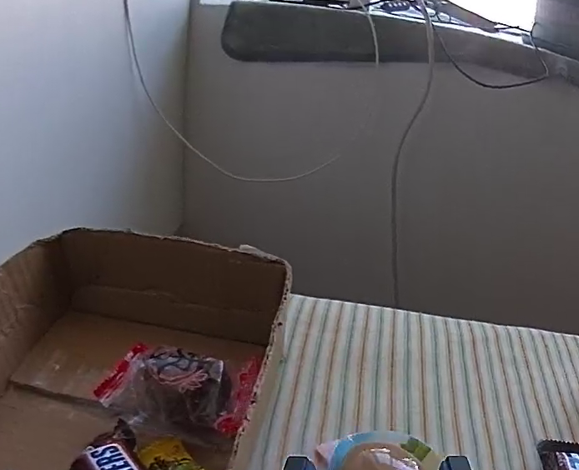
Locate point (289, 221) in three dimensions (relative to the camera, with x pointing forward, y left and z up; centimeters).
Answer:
(71.6, 0.0, 1.9)

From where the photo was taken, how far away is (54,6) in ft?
1.120

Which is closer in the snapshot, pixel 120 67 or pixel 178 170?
pixel 120 67

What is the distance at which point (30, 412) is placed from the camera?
24.9 cm

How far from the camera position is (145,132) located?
1.856 ft

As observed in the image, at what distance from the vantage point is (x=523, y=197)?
25.29 inches

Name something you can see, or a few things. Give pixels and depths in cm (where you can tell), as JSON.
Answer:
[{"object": "cake packet", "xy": [179, 387], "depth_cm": 22.9}, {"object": "cardboard box", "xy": [254, 387]}]

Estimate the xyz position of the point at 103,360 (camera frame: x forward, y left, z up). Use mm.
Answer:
(290, 114, -70)

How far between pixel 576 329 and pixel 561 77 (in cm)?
39.9

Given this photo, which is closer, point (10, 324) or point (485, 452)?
point (485, 452)

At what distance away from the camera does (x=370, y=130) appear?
64.5 cm

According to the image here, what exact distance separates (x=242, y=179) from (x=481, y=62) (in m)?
0.348

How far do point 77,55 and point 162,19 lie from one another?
18.1cm

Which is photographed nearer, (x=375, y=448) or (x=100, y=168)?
(x=375, y=448)

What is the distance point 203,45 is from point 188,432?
53.3 centimetres

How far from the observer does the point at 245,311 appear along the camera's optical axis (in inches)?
12.11

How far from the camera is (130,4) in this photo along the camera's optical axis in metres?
0.461

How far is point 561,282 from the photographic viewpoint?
68.2cm
